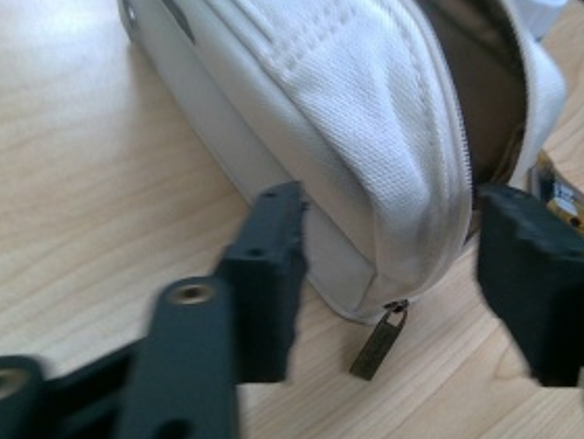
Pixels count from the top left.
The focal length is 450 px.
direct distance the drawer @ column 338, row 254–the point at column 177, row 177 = not visible
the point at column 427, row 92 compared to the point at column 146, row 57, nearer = the point at column 427, row 92
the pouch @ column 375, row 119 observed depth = 4.3in
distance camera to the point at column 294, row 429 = 5.8in
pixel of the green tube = no green tube in this image
